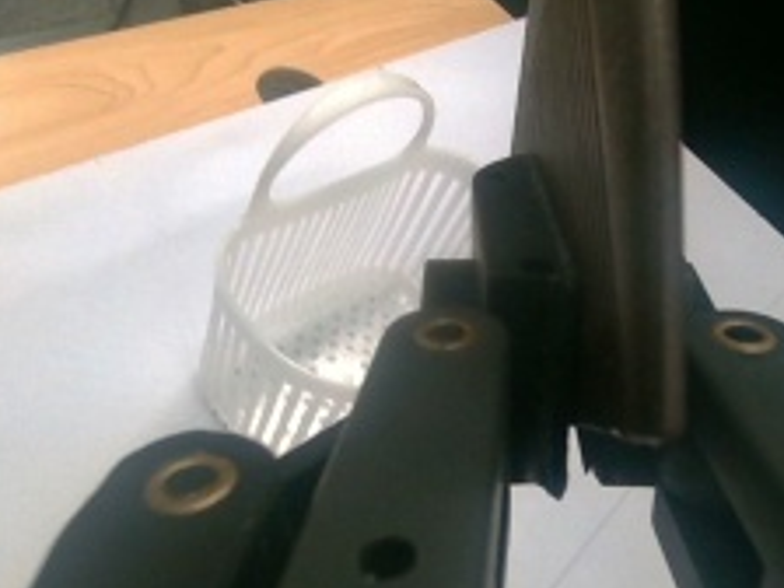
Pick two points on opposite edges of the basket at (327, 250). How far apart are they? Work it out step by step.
Real size ≈ 14.7 cm
Opposite edges: (214, 408), (433, 118)
Size in pixels = √((433 - 214)² + (408 - 118)²) = 363 px
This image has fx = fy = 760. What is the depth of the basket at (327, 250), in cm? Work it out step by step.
Depth = focal length · real size / size in pixels = 760 · 14.7 / 363 = 30.8 cm
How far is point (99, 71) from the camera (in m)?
0.425
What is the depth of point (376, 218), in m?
0.351
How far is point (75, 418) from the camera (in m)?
0.298
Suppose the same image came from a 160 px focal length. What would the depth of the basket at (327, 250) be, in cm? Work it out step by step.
Depth = focal length · real size / size in pixels = 160 · 14.7 / 363 = 6.5 cm
